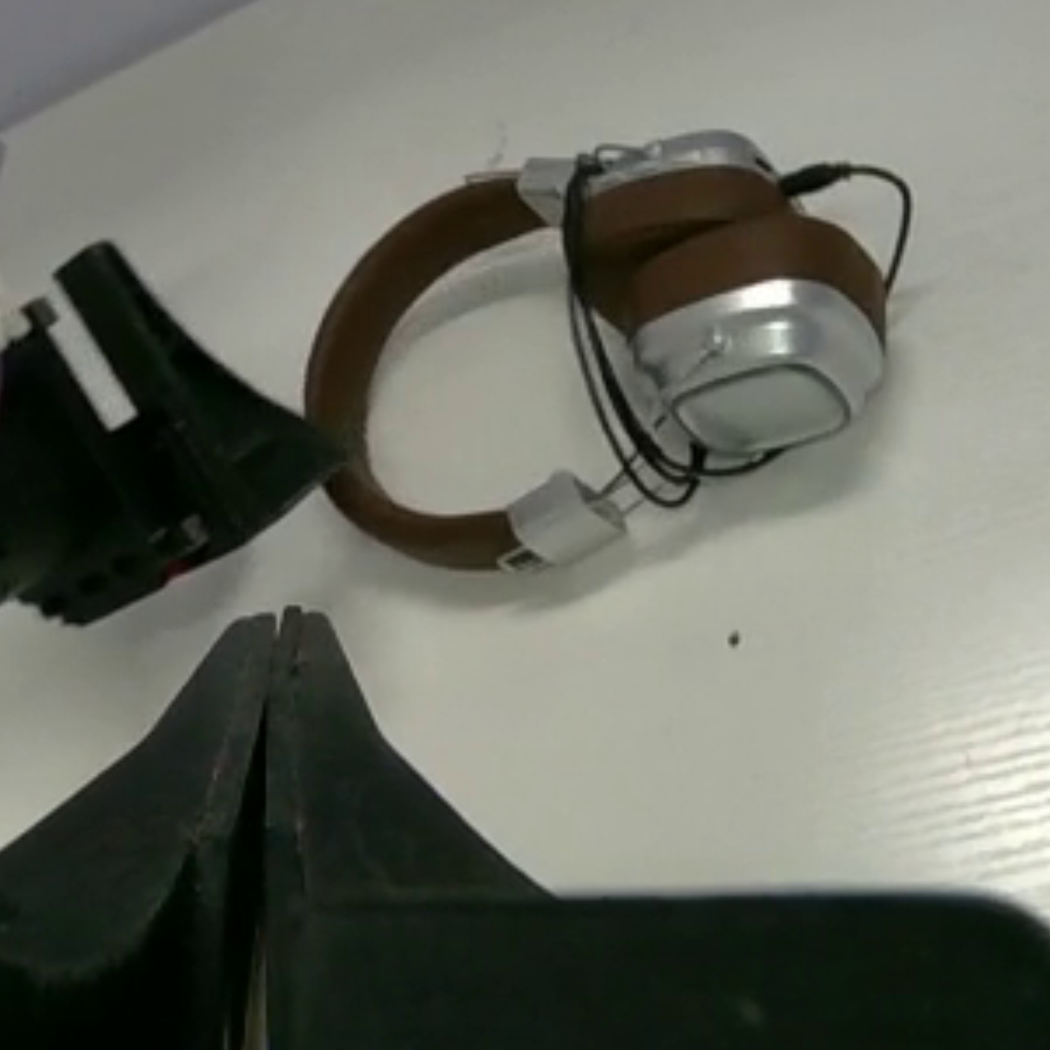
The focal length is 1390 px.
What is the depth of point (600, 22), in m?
0.581
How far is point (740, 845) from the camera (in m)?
0.387
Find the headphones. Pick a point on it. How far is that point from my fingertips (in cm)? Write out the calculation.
Where the fingertips would meet: pixel (280, 651), depth: about 14.9 cm
Headphones: pixel (747, 306), depth: about 40.0 cm
Forward = object depth - fingertip depth = 40.0 - 14.9 = 25.1 cm
Right of the fingertips: about 12.6 cm
Down from the fingertips: about -6.7 cm
Distance = sqrt(forward^2 + right^2 + down^2) = sqrt(25.1^2 + 12.6^2 + (-6.7)^2) = 28.9 cm
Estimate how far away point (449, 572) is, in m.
0.484
